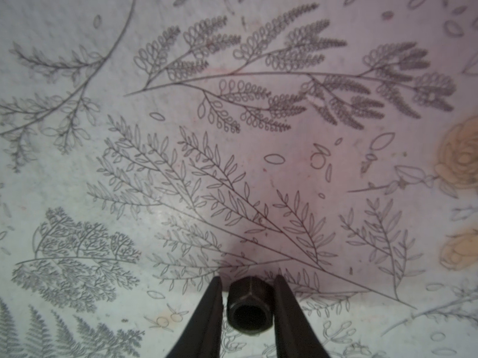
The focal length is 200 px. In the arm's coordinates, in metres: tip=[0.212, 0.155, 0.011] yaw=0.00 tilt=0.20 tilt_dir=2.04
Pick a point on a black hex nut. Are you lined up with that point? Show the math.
Black hex nut: at (249, 305)
Where the gripper would land: (245, 289)
Offset right in the image ≈ 0.002 m
Offset up in the image ≈ -0.006 m
Image right, in the arm's axes = (cos(yaw), sin(yaw)) = (cos(0.00), sin(0.00)) = (1.000, 0.000)
Image up, in the arm's axes = (-sin(yaw), cos(yaw)) = (0.000, 1.000)
Move = offset right · image right + offset up · image up = 0.002 · (1.000, 0.000) + (-0.006) · (0.000, 1.000) = (0.002, -0.006) m
Goal = tip + move = (0.212, 0.155) + (0.002, -0.006) = (0.214, 0.149) m
Distance to move = √(0.002² + (-0.006)²) = 0.006 m
Lined up (within 0.02 m)? 0.006 < 0.02, so yes
